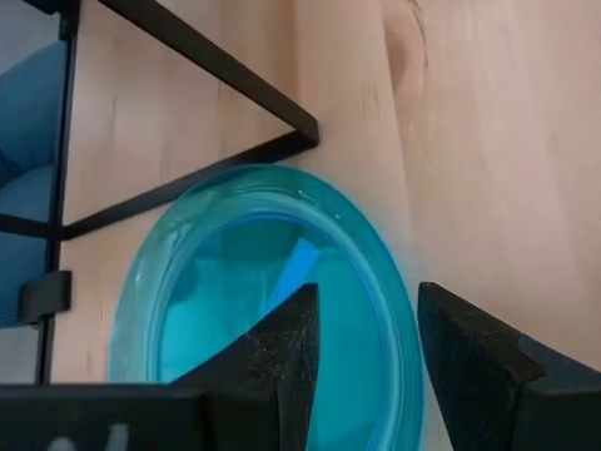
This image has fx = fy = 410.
The distance between the lens and the black bar at pixel (223, 65) is 13 centimeters.
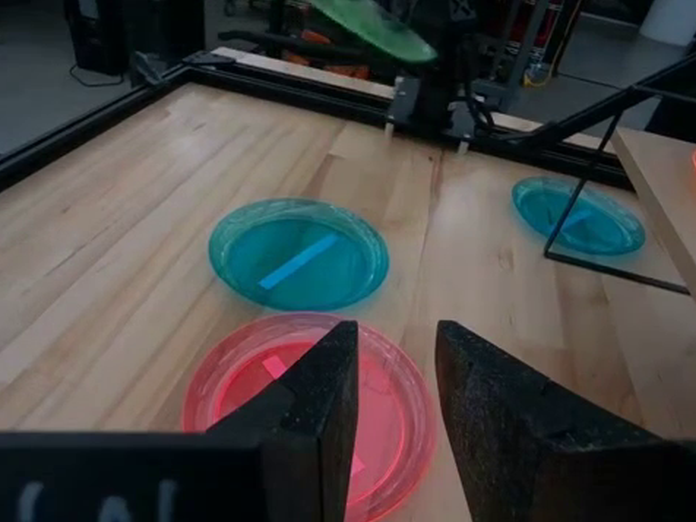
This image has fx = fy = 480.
The distance between the lens and the cyan plate at pixel (297, 253) is 42 centimeters.
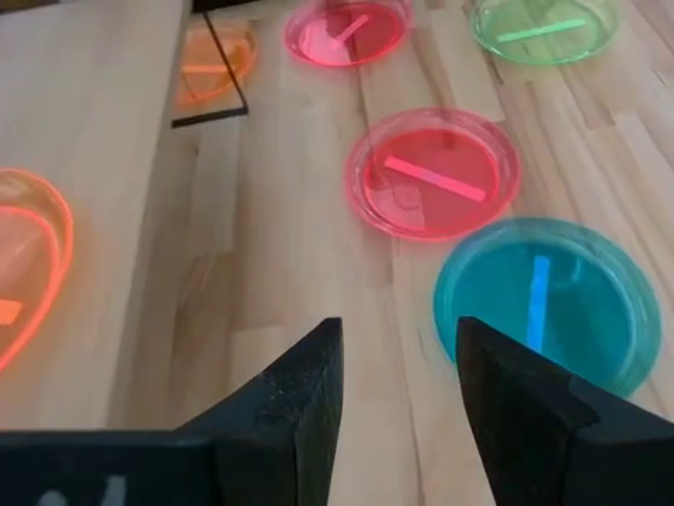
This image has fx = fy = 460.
The distance between the lens and the point at (298, 94) is 52 centimeters.
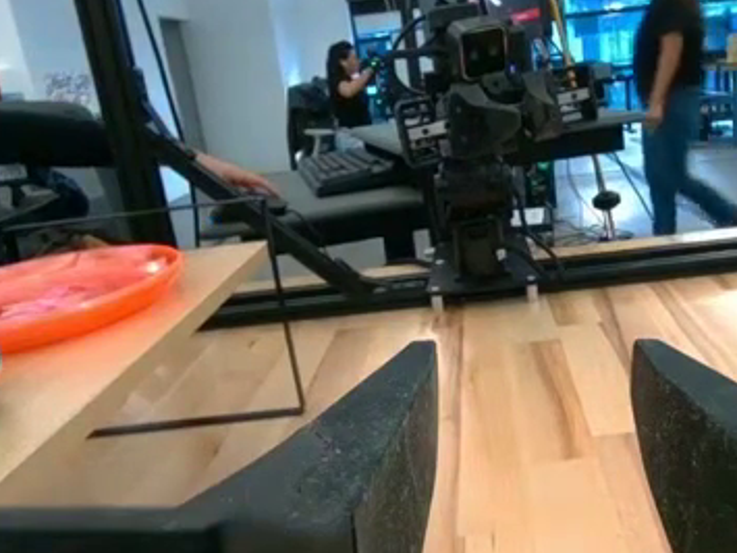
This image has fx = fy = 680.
The distance between the lens and the pink plate at pixel (30, 294) is 46 centimeters.
